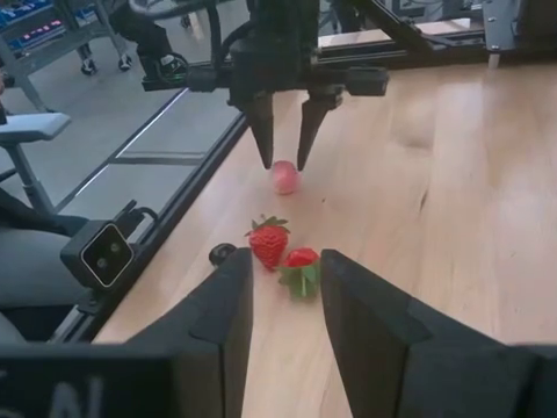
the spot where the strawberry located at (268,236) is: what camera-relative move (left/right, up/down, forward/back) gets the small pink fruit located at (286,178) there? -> 0.021 m to the left, 0.053 m down, 0.076 m back.
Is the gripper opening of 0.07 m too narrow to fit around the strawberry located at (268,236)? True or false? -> False.
